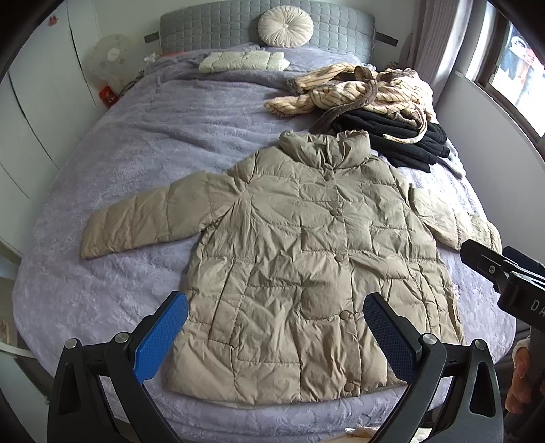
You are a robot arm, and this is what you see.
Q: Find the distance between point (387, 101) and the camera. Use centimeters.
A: 48.0
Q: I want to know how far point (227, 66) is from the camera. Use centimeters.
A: 80.5
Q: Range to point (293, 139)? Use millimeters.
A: 412
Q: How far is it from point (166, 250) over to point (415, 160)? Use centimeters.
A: 66.5
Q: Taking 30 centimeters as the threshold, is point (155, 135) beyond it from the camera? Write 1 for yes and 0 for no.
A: 1
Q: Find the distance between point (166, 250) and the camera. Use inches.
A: 13.7
